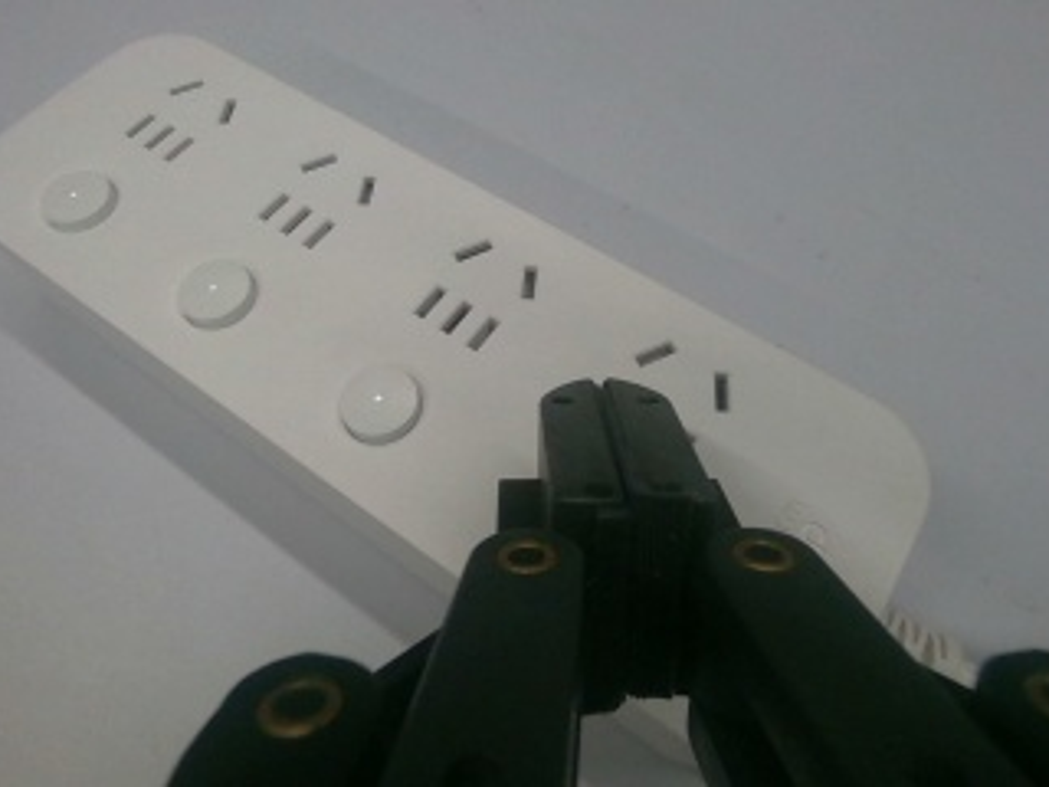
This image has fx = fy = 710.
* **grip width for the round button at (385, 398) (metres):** 0.014
